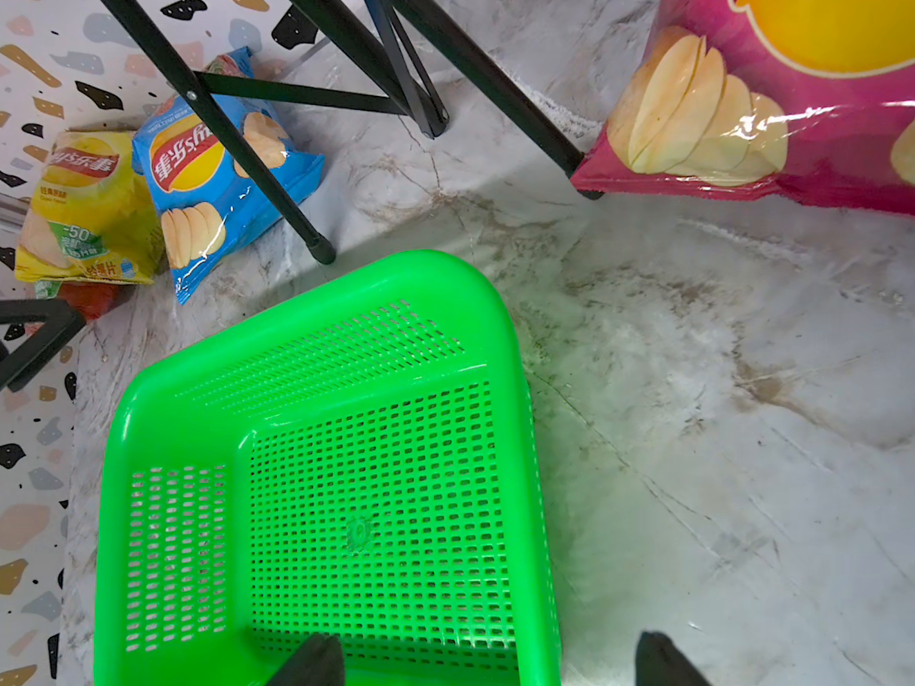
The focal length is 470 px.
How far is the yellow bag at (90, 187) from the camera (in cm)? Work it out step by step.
True span ≈ 15.7 cm
Opposite edges: (88, 280), (92, 132)
Span in pixels = √((92 − 88)² + (280 − 132)²) = 148 px
Depth = focal length × true span ÷ span in pixels = 470 × 15.7 ÷ 148 = 49.9 cm
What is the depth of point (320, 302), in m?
0.265
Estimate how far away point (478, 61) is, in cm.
22.2
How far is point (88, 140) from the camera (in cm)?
51.6
